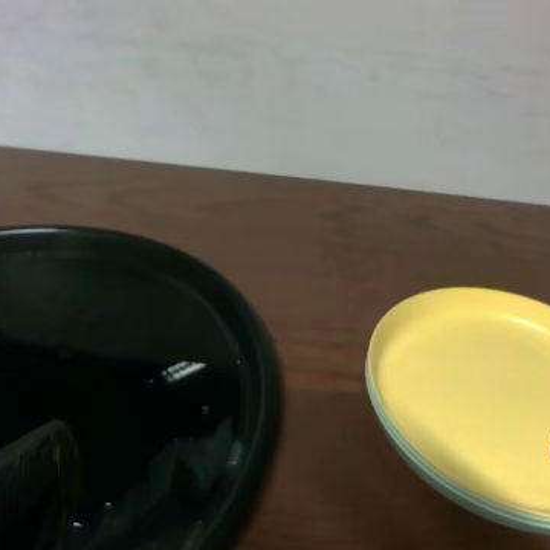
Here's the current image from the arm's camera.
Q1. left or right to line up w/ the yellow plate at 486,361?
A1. Looks like right.

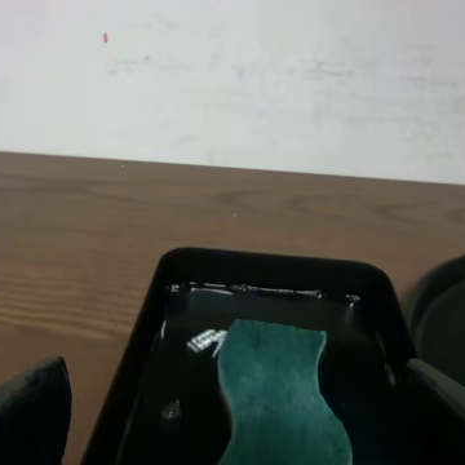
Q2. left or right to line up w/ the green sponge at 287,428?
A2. Looks like right.

